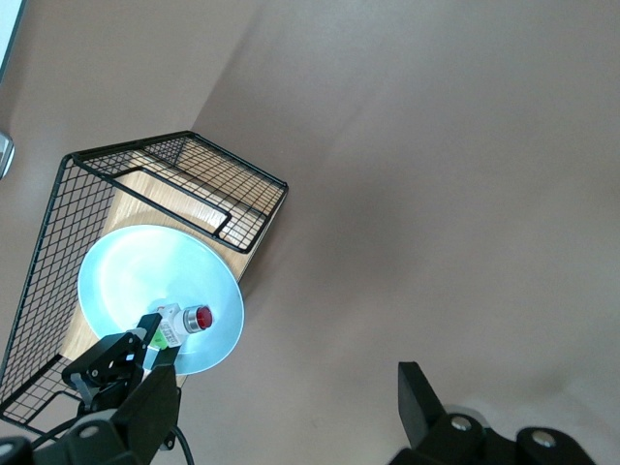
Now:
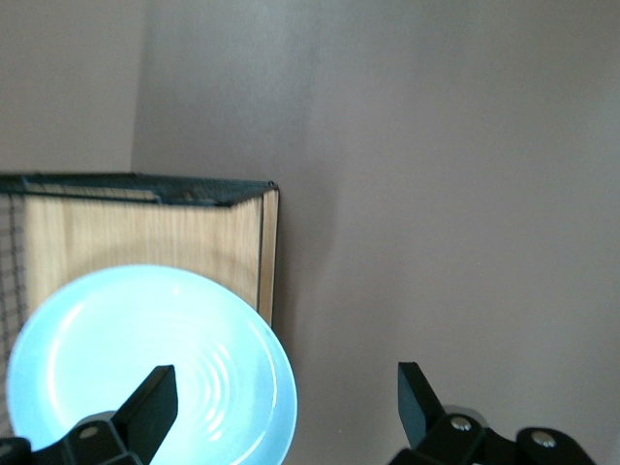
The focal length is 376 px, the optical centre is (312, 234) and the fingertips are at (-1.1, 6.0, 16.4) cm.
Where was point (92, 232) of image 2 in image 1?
[162, 196]
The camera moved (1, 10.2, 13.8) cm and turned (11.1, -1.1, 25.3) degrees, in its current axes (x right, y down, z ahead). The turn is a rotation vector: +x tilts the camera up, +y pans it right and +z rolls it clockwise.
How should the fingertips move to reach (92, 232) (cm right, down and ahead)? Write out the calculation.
In image 1: (162, 196)
Lens distortion: small
Corrected for the turn = (162, 196) rotated by (-11.1, 1.1, -25.3) degrees = (182, 334)
Shift in y = 334 - 232 = 102 px
Pixels from centre = 334 - 234 = 100 px
Depth = (focal length * move down - pixels from centre * move ahead) / shift = (376 * 10.2 - 100 * 13.8) / 102 = (3835.2 - 1380) / 102 = 2455.2 / 102 = 24.1 cm
Right of the camera = (x - centre x) * depth / focal length = (92 - 312) * 24.1 / 376 = -14.1 cm
Down from the camera = (y - centre y) * depth / focal length = (232 - 234) * 24.1 / 376 = -0.1 cm
From the fingertips = (right, down, depth) - fingertips = (-14.1, -0.1, 24.1) - (-1.1, 6.0, 16.4) = (-13.0, -6.1, 7.7) cm
Would closing now pinch that exact spot? no
